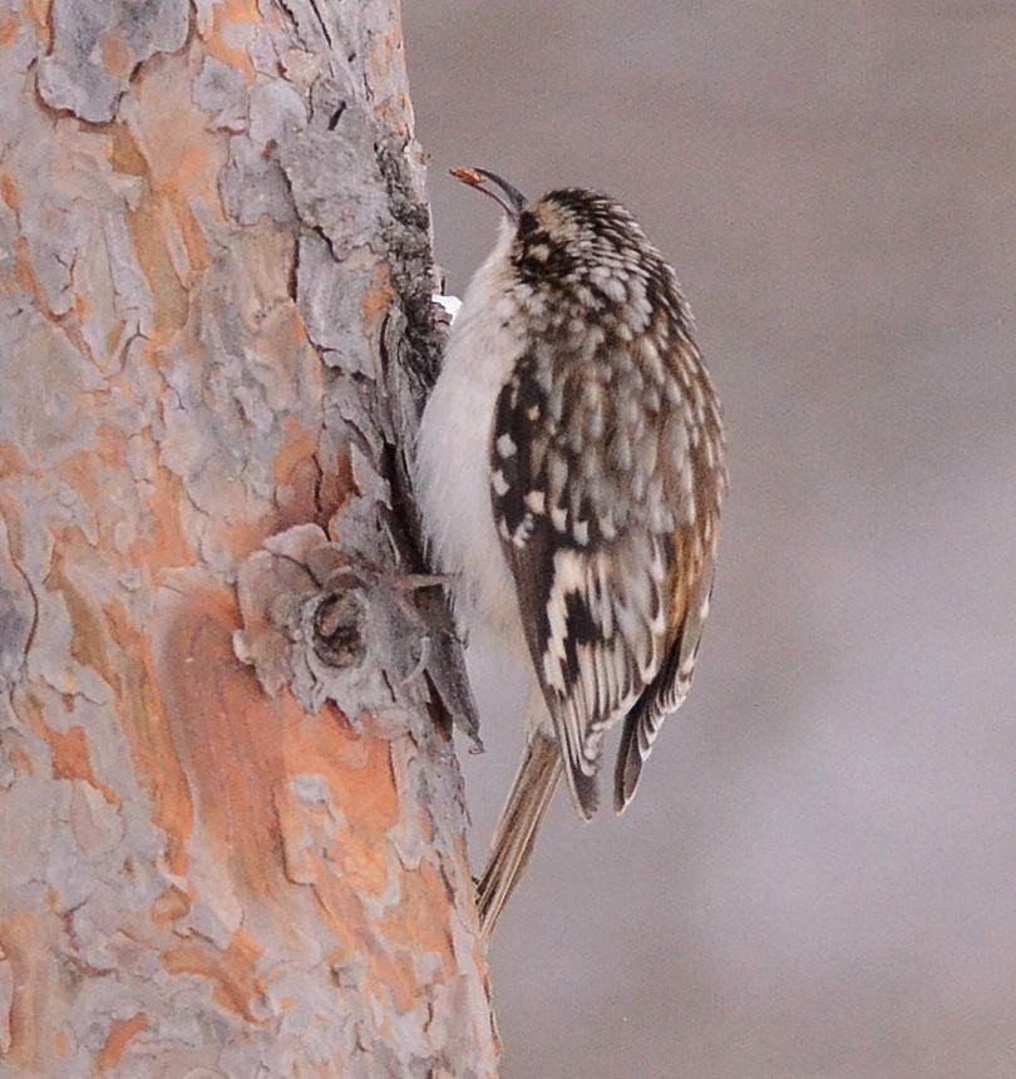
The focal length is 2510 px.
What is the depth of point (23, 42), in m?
0.339
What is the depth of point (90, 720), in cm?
33.0
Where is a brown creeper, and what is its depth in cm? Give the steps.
Position in the image: (573, 488)
Endpoints: (492, 921), (567, 193)
Span in pixels = sqrt((567 - 492)^2 + (921 - 193)^2) = 732 px
Physical span ≈ 11.3 cm
Distance from the camera = focal length * physical span / span in pixels = 2510 * 11.3 / 732 = 38.7 cm
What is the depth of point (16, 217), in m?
0.337
